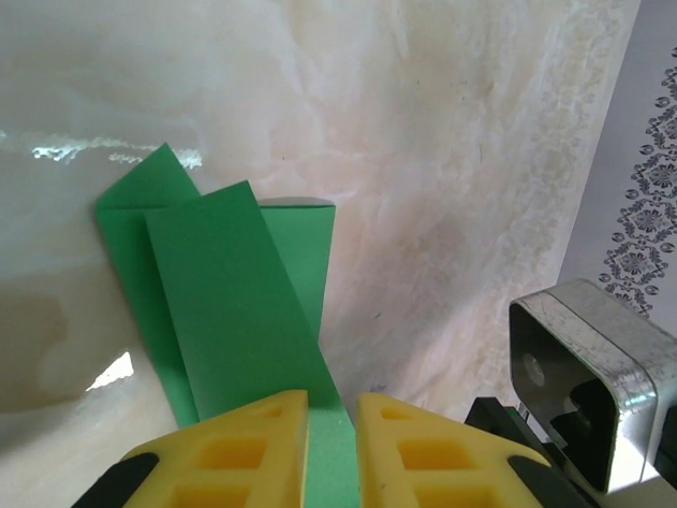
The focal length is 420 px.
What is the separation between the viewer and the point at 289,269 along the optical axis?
0.409 feet

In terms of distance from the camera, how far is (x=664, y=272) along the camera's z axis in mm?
570

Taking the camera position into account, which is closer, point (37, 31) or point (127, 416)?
point (37, 31)

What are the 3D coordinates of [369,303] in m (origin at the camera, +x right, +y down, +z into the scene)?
(0.013, 0.020, 0.172)

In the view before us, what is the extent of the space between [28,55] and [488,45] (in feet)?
0.609

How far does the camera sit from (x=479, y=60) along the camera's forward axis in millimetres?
190

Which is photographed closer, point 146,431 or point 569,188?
point 146,431

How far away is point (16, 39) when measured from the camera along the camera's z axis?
63mm

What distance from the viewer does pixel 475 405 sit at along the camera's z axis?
149mm

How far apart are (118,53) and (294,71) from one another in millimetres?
45

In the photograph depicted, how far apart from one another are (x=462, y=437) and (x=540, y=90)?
10.47 inches

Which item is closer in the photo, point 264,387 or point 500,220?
point 264,387

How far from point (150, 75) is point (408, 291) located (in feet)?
0.478

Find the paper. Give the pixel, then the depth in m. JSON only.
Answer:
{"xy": [230, 295], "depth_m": 0.088}

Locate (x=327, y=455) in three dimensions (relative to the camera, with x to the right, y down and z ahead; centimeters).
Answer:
(-0.2, 4.6, 9.5)

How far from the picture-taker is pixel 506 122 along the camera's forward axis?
24.0 centimetres

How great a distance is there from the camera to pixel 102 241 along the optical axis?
0.265 feet

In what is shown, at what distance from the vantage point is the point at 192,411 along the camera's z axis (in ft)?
0.359
